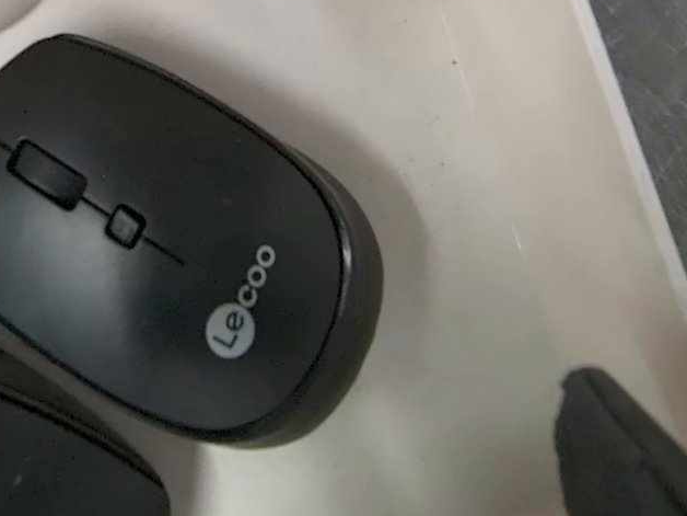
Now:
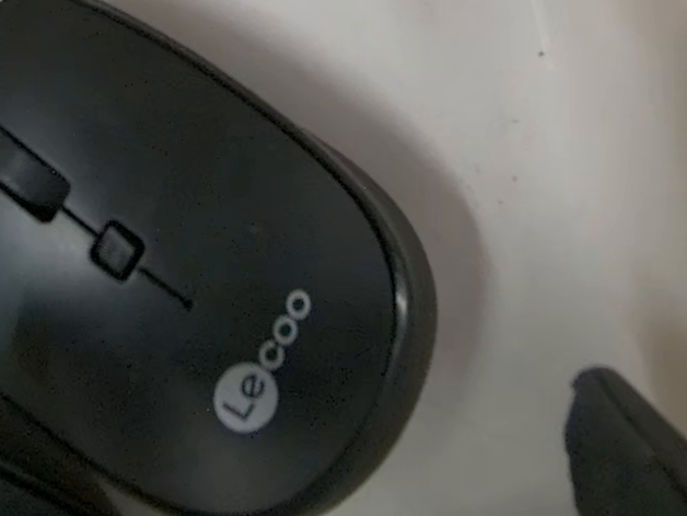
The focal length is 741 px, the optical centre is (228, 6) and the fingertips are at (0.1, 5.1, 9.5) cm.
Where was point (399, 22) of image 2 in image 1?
[338, 45]
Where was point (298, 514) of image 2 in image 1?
[281, 424]
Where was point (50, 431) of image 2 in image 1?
[77, 372]
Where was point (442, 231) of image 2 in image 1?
[385, 208]
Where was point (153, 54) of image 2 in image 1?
[147, 80]
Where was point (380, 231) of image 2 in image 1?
[326, 199]
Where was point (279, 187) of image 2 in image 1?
[246, 171]
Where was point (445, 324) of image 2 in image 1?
[393, 279]
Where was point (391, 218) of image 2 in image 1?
[336, 190]
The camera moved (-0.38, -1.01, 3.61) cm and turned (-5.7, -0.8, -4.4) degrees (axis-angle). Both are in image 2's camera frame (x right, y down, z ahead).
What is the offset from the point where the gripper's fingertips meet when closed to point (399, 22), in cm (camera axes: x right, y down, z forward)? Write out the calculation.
In image 1: (338, 45)
Lens distortion: small
Corrected for the turn = (338, 45) rotated by (5.7, 0.8, 4.4) degrees = (348, -20)
Parallax in x = 348 - 399 = -51 px
Pixels from centre = 348 - 228 = 120 px
Depth = (focal length * move right - pixels from centre * move ahead) / parallax = (741 * (-0.38) - 120 * 3.61) / (-51) = (-281.58 - 433.2) / (-51) = -714.78 / (-51) = 14.0 cm
Right of the camera = (x - centre x) * depth / focal length = (399 - 228) * 14.0 / 741 = 3.2 cm
Down from the camera = (y - centre y) * depth / focal length = (22 - 6) * 14.0 / 741 = 0.3 cm
Offset = (right, down, depth) - fingertips = (3.2, 0.3, 14.0) - (0.1, 5.1, 9.5) = (3.1, -4.8, 4.5) cm
Would closing now pinch that exact spot? no
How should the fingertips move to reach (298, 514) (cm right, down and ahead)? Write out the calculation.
In image 1: (281, 424)
Lens distortion: small
Corrected for the turn = (281, 424) rotated by (5.7, 0.8, 4.4) degrees = (261, 335)
Parallax in y = 335 - 514 = -179 px
Pixels from centre = 335 - 6 = 329 px
Depth = (focal length * move down - pixels from centre * move ahead) / parallax = (741 * (-1.01) - 329 * 3.61) / (-179) = (-748.41 - 1187.69) / (-179) = -1936.1 / (-179) = 10.8 cm
Right of the camera ~ 1.0 cm
Down from the camera ~ 6.9 cm
Offset = (right, down, depth) - fingertips = (1.0, 6.9, 10.8) - (0.1, 5.1, 9.5) = (0.9, 1.8, 1.3) cm
Would closing now pinch that exact spot? no
